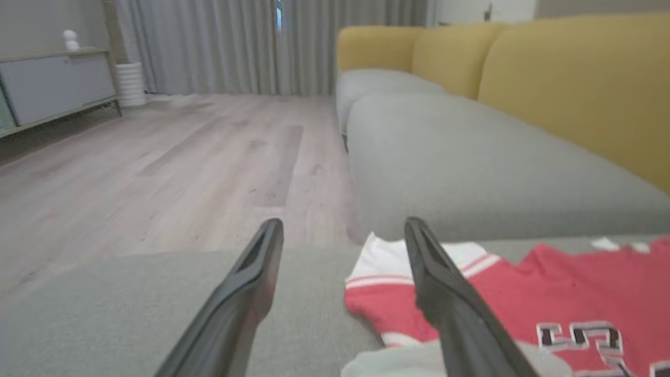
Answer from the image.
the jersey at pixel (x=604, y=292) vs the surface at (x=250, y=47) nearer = the jersey at pixel (x=604, y=292)
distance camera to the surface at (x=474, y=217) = 0.50 metres
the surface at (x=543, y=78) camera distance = 1.03 metres
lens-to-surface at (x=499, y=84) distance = 1.29 metres
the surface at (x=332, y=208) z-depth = 1.18 metres
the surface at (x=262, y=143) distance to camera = 1.88 metres
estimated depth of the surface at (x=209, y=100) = 3.16 metres
